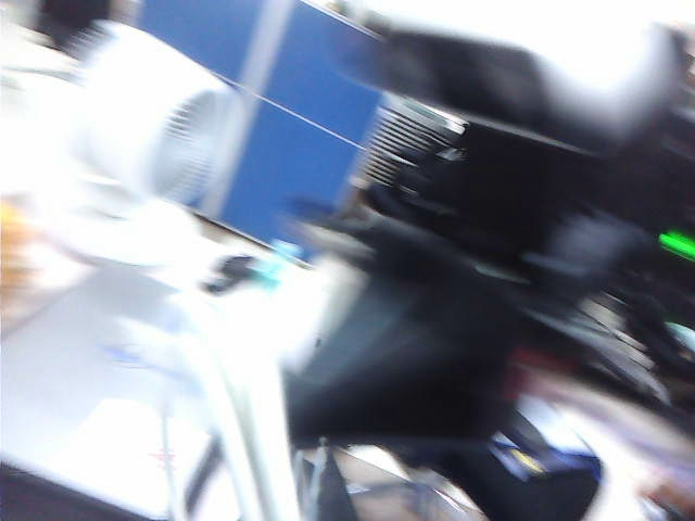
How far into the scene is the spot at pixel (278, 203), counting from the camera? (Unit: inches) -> 104.7 in
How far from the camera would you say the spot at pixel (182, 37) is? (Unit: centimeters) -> 241.0 cm
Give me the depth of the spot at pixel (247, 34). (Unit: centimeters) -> 236.8 cm
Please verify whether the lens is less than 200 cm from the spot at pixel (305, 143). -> no
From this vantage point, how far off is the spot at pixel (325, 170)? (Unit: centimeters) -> 256.0 cm
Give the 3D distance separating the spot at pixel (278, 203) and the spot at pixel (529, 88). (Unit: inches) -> 102.3 in
